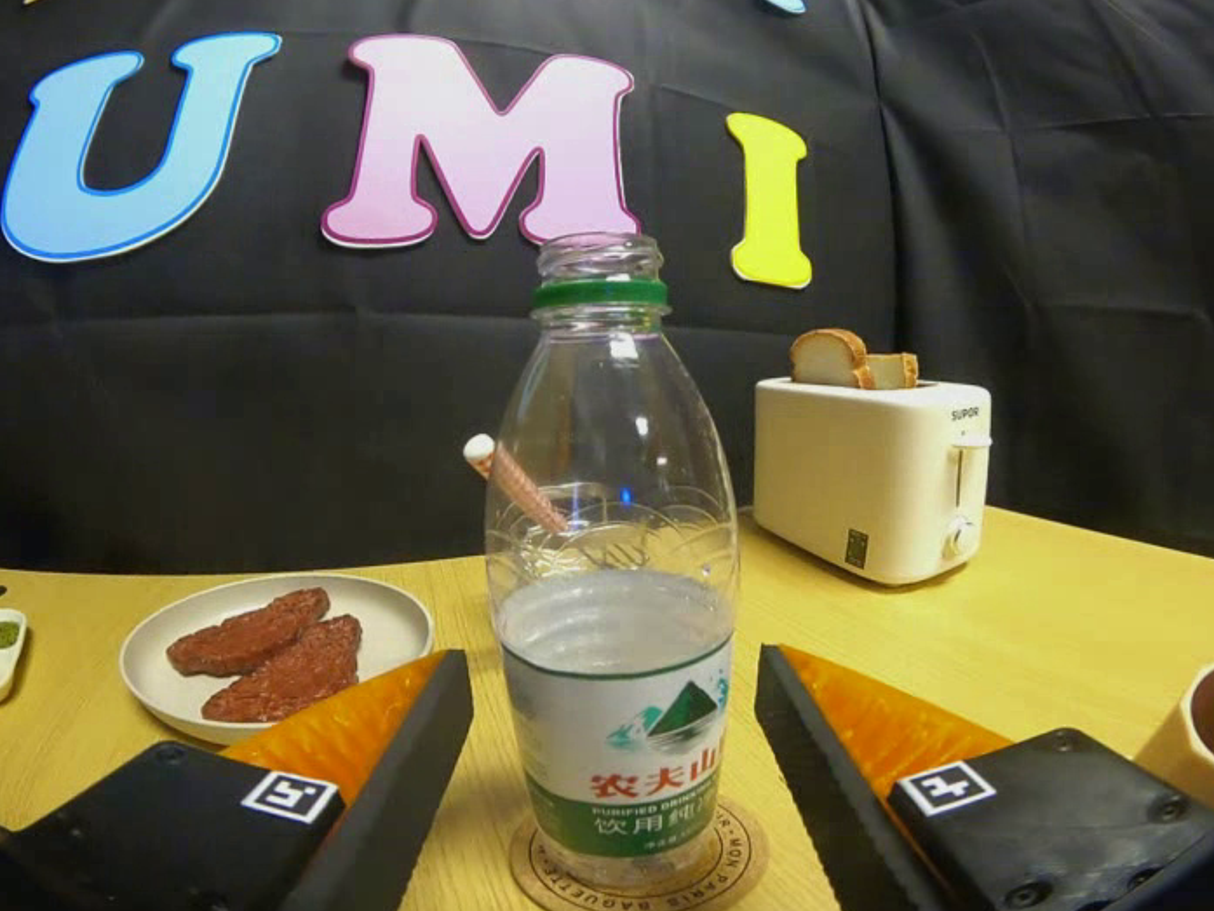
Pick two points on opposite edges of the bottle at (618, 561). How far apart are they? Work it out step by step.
Physical span ≈ 5.8 cm
Edge pixels: (489, 581), (737, 544)
Apparent span = √((737 - 489)² + (581 - 544)²) = 251 px
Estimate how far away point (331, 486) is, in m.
0.47
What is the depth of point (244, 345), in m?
0.42
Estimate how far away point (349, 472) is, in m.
0.48
